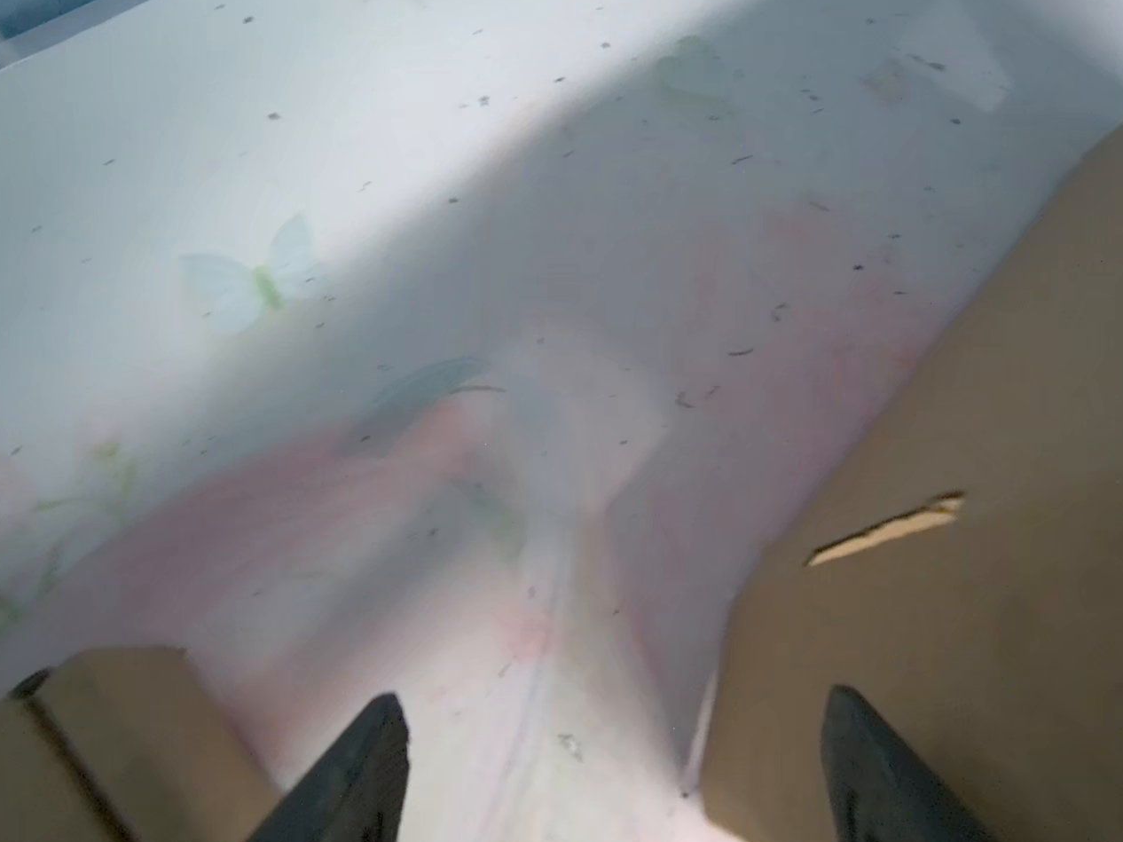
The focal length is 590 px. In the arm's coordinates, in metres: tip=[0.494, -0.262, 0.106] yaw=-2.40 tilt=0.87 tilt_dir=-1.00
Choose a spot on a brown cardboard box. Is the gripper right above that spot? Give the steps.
Brown cardboard box: pixel (103, 763)
Where the gripper would land: (541, 677)
Offset right in the picture ≈ -0.087 m
Offset up in the picture ≈ -0.008 m
Picture right, in the arm's axes = (cos(yaw), sin(yaw)) = (cos(-2.40), sin(-2.40)) = (-0.737, -0.675)
Picture up, in the arm's axes = (-sin(yaw), cos(yaw)) = (0.675, -0.737)
Move = offset right * picture right + offset up * picture up = -0.087 * (-0.737, -0.675) + (-0.008) * (0.675, -0.737) = (0.059, 0.065) m
New position = tip + move = (0.494, -0.262) + (0.059, 0.065) = (0.553, -0.197) m
Length of the move = sqrt(0.059^2 + 0.065^2) = 0.088 m
Lined up (within 0.02 m)? 0.088 >= 0.02, so no
